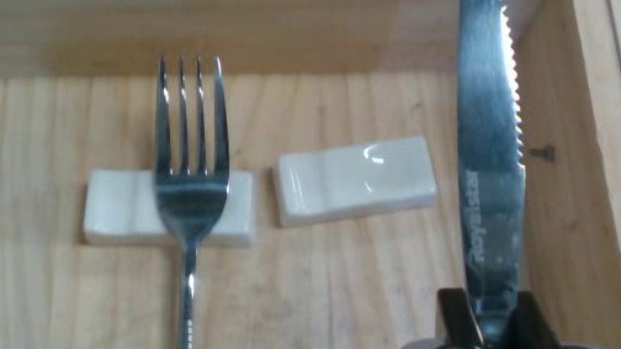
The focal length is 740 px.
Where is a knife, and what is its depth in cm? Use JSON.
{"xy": [489, 152], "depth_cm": 17.1}
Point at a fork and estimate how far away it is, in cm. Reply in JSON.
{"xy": [192, 237], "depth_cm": 33.2}
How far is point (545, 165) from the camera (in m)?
0.340
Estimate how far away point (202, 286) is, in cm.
34.2
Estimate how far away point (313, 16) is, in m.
0.340
